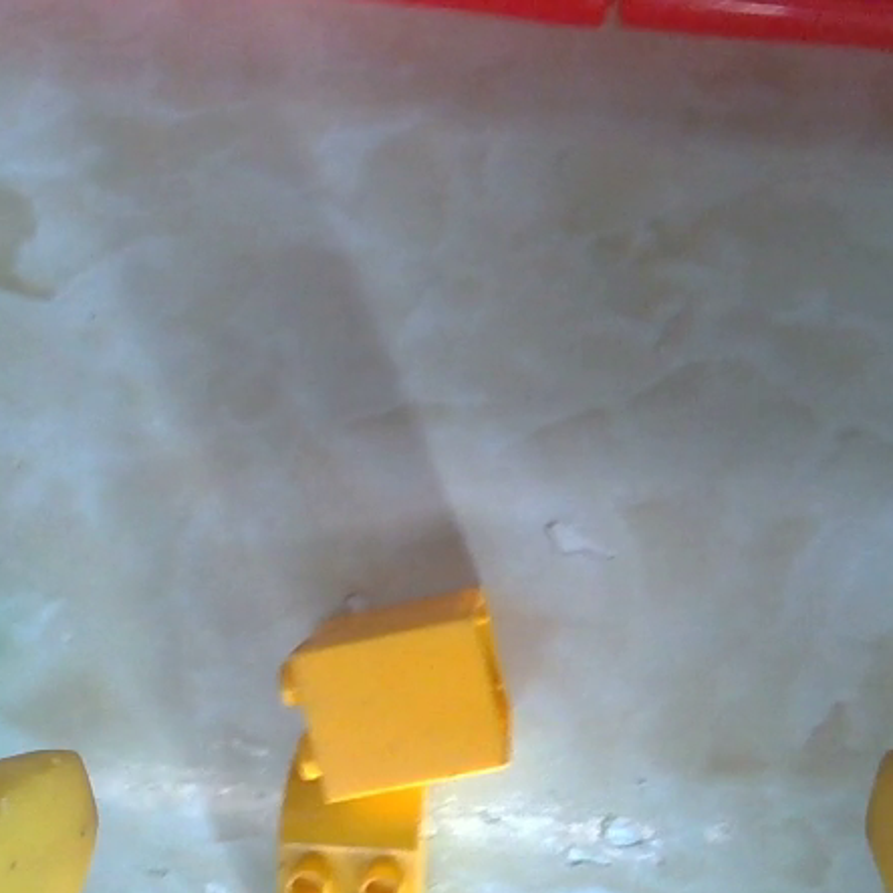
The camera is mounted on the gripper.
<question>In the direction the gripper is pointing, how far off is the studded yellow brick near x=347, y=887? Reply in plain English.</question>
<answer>4.9 centimetres.</answer>
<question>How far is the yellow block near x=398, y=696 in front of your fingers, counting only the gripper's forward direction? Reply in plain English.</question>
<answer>Approximately 5.5 centimetres.</answer>
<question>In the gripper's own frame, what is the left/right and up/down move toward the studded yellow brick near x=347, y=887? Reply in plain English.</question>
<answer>Shift 2.9 centimetres to the left and 8.1 centimetres down.</answer>
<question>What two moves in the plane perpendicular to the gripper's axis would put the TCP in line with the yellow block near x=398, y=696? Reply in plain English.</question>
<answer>The alignment correction needed for the yellow block near x=398, y=696 in the gripper's own frame is 1.6 centimetres to the left and 3.2 centimetres down.</answer>
